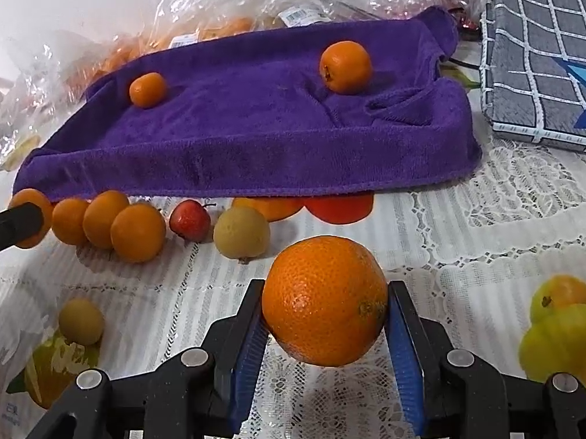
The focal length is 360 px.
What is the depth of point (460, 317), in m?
0.136
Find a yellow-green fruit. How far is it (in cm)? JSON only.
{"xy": [241, 232], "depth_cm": 16.7}
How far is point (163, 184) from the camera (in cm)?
21.2
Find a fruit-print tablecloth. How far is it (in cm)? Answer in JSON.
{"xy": [495, 222], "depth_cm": 17.0}
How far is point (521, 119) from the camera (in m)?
0.198
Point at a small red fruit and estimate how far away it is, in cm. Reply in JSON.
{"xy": [191, 221], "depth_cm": 17.9}
